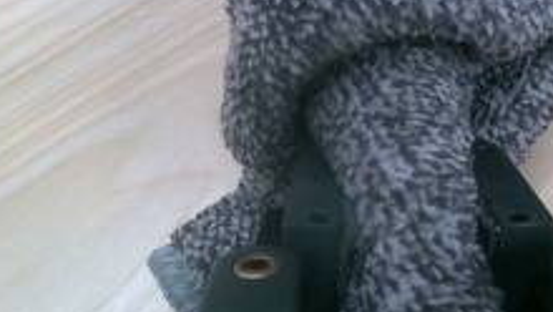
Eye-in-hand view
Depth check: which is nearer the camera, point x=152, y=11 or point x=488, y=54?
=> Point x=488, y=54.
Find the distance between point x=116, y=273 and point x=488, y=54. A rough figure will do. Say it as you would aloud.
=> Ten centimetres.
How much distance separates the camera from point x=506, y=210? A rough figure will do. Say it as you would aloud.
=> Seven centimetres.
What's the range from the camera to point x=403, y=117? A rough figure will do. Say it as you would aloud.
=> Eight centimetres.
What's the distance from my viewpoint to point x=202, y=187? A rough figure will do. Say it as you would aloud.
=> Fourteen centimetres.
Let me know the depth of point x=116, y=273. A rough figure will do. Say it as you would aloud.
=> Thirteen centimetres.
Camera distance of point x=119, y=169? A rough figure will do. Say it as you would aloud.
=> Fourteen centimetres.
